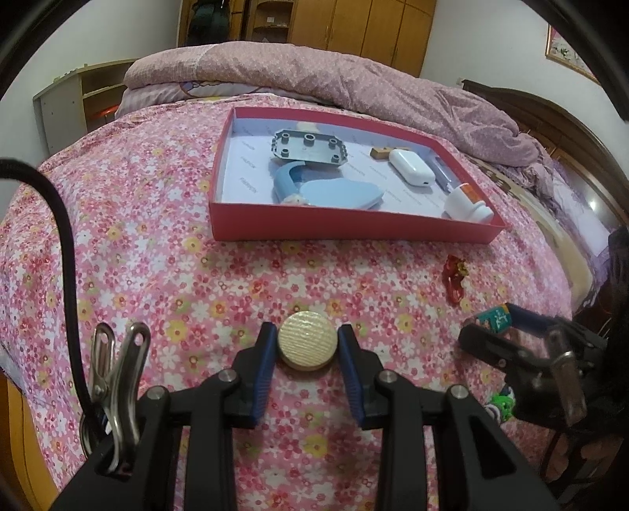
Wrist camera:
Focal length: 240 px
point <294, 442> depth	95 millimeters
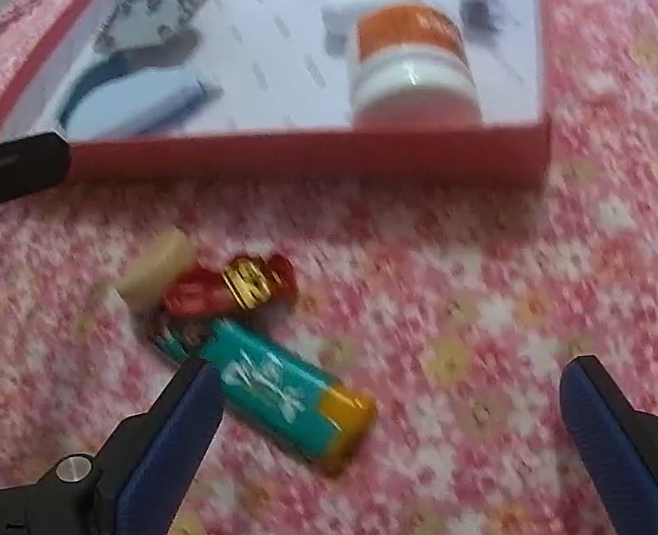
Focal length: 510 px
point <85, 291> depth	189 millimeters
